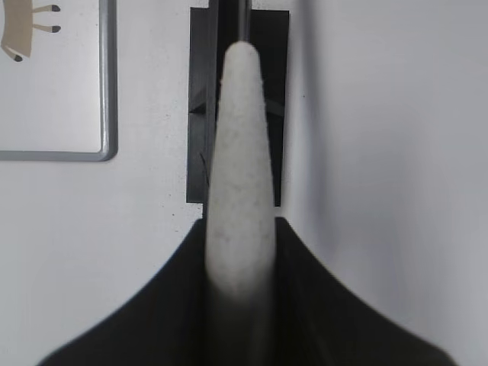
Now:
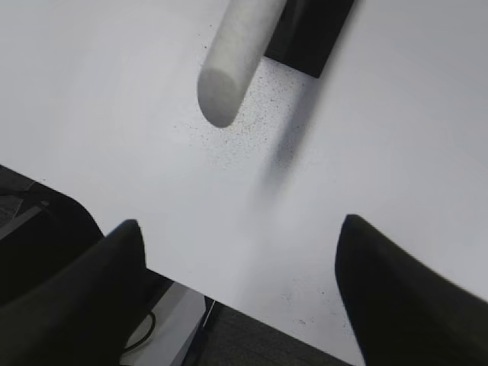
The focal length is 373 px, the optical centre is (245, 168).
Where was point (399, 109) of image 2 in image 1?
[356, 206]
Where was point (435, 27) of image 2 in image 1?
[360, 126]
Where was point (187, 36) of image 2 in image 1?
[153, 213]
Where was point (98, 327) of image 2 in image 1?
on the gripper
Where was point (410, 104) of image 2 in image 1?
[363, 198]
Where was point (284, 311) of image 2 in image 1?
out of view
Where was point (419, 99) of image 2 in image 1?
[369, 192]
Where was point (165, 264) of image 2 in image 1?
out of view
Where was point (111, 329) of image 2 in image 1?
on the gripper
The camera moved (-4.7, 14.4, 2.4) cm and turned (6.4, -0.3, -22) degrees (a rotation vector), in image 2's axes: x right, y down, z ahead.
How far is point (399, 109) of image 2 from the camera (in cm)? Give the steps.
Match in image 1: (356, 206)
Lens distortion: small
Corrected for the turn = (356, 206) rotated by (-6.4, 0.3, 22) degrees = (330, 288)
Parallax in y = 288 − 109 = 179 px
Pixels from centre = 288 − 168 = 120 px
Depth = (focal length × move down − pixels from centre × move ahead) / parallax = (373 × 14.4 − 120 × 2.4) / 179 = (5371.2 − 288) / 179 = 5083.2 / 179 = 28.4 cm
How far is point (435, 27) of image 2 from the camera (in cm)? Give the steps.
Match in image 1: (360, 126)
Lens distortion: small
Corrected for the turn = (360, 126) rotated by (-6.4, 0.3, 22) degrees = (362, 213)
Parallax in y = 213 − 27 = 186 px
Pixels from centre = 213 − 168 = 45 px
Depth = (focal length × move down − pixels from centre × move ahead) / parallax = (373 × 14.4 − 45 × 2.4) / 186 = (5371.2 − 108) / 186 = 5263.2 / 186 = 28.3 cm
